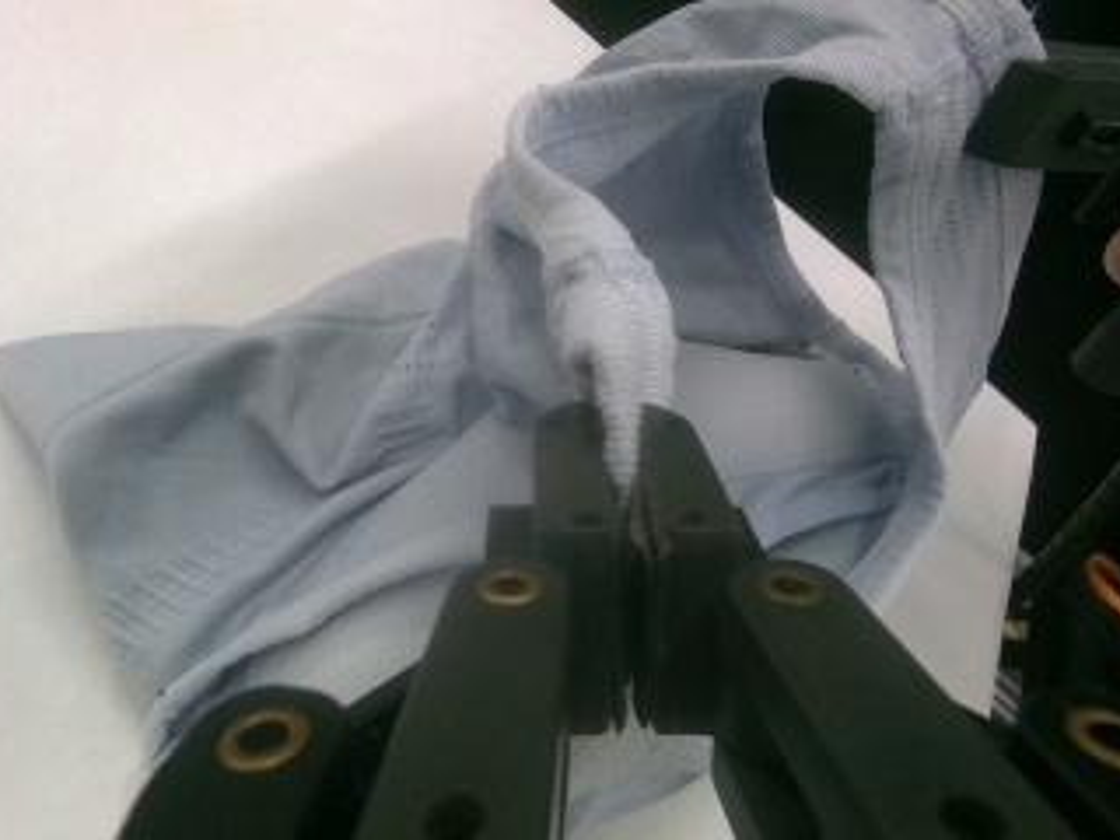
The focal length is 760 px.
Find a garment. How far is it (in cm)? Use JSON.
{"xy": [281, 453], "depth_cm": 22.7}
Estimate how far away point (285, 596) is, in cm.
20.7
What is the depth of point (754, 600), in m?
0.07
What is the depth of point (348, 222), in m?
0.31
